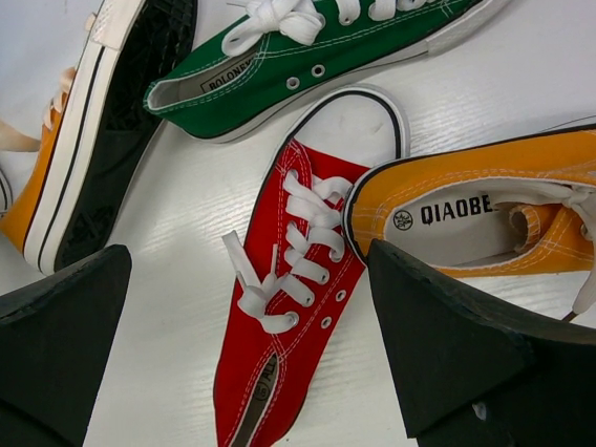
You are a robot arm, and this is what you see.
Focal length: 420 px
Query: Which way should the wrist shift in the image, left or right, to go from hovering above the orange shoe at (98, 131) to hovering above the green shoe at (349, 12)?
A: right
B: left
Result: A: right
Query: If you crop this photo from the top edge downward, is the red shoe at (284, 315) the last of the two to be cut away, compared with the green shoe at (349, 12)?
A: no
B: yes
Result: B: yes
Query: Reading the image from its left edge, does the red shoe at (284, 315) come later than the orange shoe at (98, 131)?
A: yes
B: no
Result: A: yes
